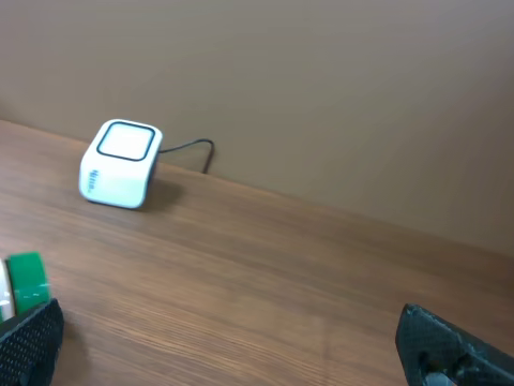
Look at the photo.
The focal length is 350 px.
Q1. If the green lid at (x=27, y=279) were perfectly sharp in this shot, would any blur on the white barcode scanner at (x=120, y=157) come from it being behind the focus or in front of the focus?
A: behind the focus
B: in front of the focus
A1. A

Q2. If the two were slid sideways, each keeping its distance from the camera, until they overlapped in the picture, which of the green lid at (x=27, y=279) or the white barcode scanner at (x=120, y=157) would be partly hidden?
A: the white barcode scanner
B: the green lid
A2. A

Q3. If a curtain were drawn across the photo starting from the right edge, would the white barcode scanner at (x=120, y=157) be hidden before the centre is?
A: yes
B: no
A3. B

